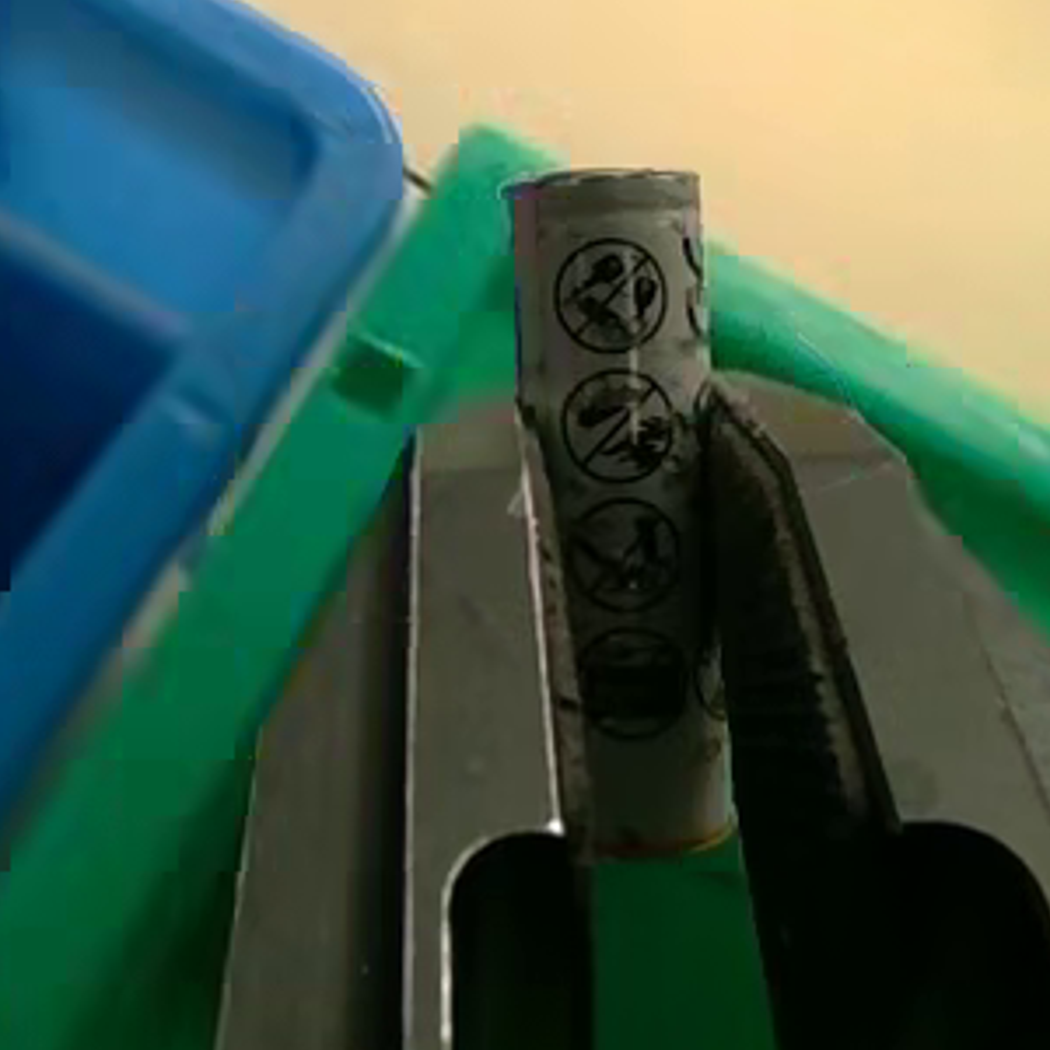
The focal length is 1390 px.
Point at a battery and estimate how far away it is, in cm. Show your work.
Position in the image: (610, 253)
Edge pixels: (604, 174), (640, 855)
Size in pixels = √((640 - 604)² + (855 - 174)²) = 682 px
Real size ≈ 4.6 cm
Depth = focal length × real size / size in pixels = 1390 × 4.6 / 682 = 9.4 cm
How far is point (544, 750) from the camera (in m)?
0.060
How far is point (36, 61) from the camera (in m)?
0.184
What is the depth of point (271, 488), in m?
0.129
